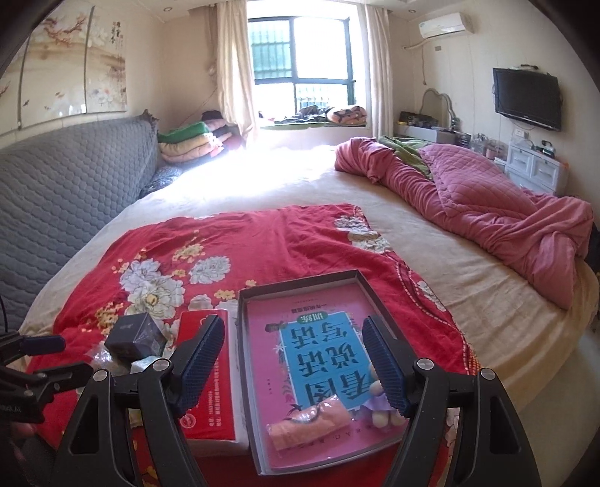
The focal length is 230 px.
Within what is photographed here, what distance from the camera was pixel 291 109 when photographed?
305.2 cm

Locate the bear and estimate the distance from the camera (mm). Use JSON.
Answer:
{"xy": [379, 403], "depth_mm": 212}

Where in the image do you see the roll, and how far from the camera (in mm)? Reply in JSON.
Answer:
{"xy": [309, 422], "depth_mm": 210}

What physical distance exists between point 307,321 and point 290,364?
8.3 cm

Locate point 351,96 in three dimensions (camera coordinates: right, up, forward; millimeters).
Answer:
(911, 2584, 3019)

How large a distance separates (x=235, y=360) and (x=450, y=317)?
34.5 centimetres

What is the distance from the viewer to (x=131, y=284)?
18.78 inches

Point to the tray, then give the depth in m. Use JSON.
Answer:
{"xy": [300, 287], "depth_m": 0.417}

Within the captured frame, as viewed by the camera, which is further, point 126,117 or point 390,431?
point 126,117

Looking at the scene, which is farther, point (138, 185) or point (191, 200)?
point (138, 185)

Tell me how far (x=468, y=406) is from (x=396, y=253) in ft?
1.647

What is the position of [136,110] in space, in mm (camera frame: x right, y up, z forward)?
(-1445, 1327, 1415)

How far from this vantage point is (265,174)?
47.04 inches

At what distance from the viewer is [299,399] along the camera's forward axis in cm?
25.4

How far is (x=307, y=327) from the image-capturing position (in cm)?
35.5

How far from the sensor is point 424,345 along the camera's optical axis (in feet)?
0.975

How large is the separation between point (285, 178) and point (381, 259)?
0.783 metres

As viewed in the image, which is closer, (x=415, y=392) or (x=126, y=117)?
(x=415, y=392)

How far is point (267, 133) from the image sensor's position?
2.597m

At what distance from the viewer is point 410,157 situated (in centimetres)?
89.6
